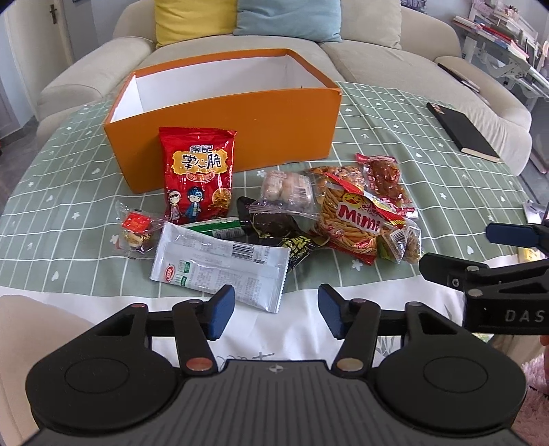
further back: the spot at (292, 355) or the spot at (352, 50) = spot at (352, 50)
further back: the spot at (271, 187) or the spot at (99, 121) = spot at (99, 121)
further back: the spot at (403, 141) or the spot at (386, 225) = spot at (403, 141)
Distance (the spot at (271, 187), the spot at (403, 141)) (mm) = 305
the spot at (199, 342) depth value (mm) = 70
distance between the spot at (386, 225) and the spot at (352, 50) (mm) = 869
